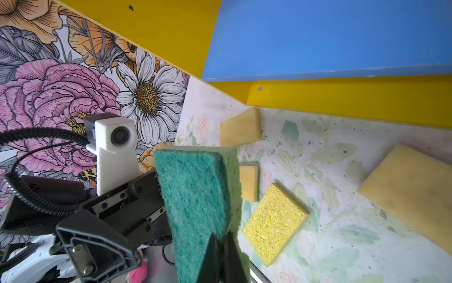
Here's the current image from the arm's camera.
Physically, the pale yellow sponge near column 278, row 217 is about 121 mm in length.
